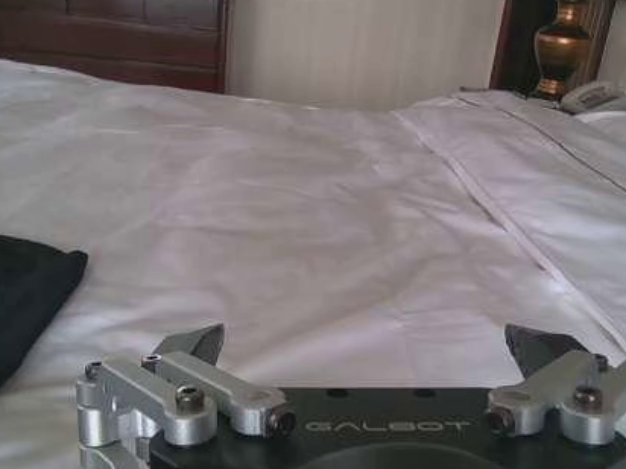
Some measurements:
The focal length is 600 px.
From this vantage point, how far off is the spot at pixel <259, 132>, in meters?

1.158m

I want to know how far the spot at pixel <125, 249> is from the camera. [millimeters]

644mm

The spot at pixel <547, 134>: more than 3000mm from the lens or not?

no

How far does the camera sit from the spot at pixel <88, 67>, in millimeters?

2940mm

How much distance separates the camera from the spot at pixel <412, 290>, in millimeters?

628mm

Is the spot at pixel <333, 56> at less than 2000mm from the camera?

no

